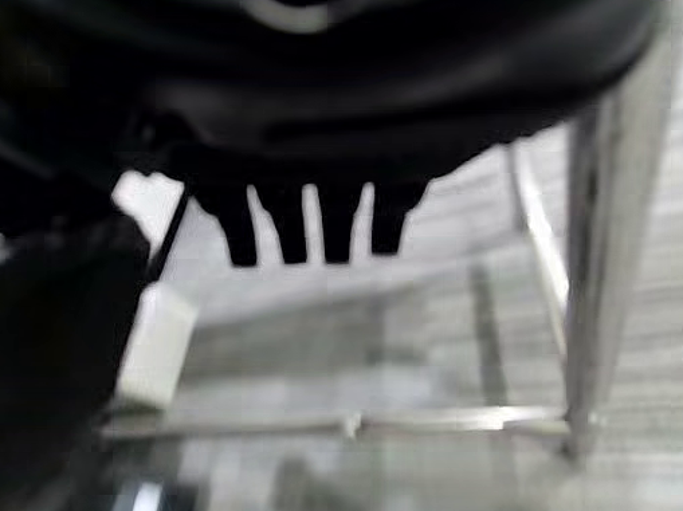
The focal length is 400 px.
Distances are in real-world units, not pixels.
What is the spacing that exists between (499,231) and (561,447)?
38.8cm

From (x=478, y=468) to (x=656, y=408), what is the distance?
251mm

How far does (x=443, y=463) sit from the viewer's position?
63.0cm

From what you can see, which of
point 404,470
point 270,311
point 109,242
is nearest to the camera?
point 109,242

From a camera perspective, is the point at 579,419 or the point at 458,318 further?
the point at 458,318

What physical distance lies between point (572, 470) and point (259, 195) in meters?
0.64

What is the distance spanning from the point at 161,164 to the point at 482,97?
0.05 metres

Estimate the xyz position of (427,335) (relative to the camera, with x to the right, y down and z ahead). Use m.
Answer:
(0.157, 0.150, 0.747)

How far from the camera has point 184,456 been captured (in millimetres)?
875

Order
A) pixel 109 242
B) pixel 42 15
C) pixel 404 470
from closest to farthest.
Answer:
pixel 42 15, pixel 109 242, pixel 404 470

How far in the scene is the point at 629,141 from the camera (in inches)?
5.94

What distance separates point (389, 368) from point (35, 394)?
2.389ft

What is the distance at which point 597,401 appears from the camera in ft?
1.15

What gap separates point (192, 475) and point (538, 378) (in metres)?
0.72

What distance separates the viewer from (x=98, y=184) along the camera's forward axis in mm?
65

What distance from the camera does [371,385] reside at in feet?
2.45

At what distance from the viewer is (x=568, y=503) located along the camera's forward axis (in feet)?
1.75

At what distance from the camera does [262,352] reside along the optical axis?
0.92 m

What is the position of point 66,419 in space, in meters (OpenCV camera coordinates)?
(-0.047, 0.028, 0.066)

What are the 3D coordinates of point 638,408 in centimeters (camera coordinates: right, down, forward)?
(39.9, 20.7, 55.2)

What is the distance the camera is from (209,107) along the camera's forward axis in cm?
5.1

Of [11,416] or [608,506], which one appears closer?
[11,416]

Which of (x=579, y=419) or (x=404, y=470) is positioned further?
(x=404, y=470)
